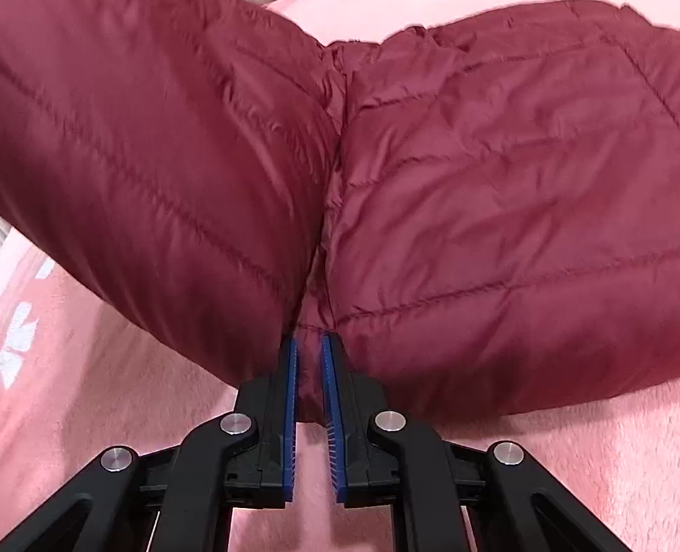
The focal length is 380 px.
Q: How far away from the viewer does the point at <344, 277> sit?
A: Roughly 13.3 centimetres from the viewpoint.
Q: Next, the distance between the point at <344, 277> and the point at <400, 419>.
A: Around 6.3 centimetres.
Q: Depth of the point at <137, 235> from the viewer?
A: Around 8.6 centimetres.
Q: Distance between the point at <390, 279> and the point at <88, 377> please
A: Approximately 21.5 centimetres.
Q: Estimate the extra distance from the camera to the point at <88, 377> compared with the point at <390, 279>.
A: That's about 8.9 centimetres.
Q: How far is the point at <46, 399> from the point at <494, 406>?
A: They're about 29.1 centimetres apart.
